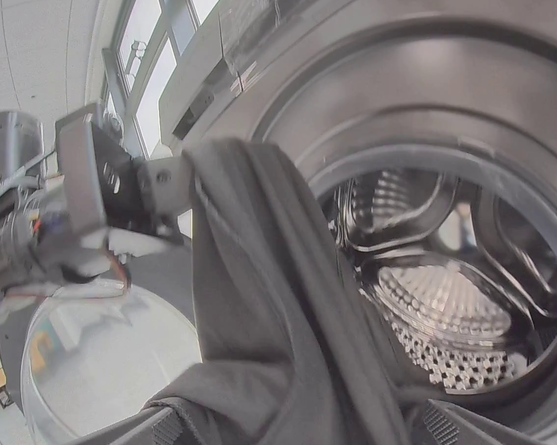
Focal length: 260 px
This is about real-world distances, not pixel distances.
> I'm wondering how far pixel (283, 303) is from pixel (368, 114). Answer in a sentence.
That's roughly 14.4 centimetres.
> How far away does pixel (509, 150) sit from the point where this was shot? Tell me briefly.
Estimated at 11.2 centimetres.
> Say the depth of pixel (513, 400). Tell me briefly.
Estimated at 15.3 centimetres.
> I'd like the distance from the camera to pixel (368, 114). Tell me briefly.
17.3 centimetres.
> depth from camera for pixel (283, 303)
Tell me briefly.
Looks like 10.8 centimetres.
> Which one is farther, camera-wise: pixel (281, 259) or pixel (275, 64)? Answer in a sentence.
Pixel (275, 64) is further away.
